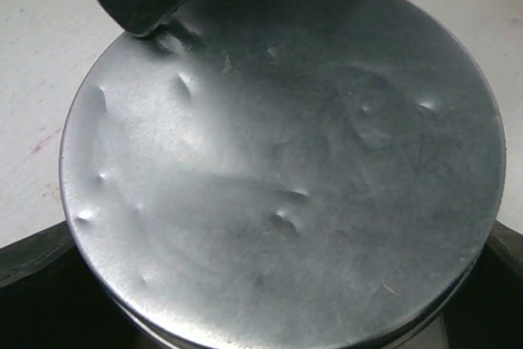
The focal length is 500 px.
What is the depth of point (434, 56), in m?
0.097
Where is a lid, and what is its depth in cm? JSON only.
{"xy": [284, 150], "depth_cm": 8.7}
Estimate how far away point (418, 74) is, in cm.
9.5
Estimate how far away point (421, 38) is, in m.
0.099
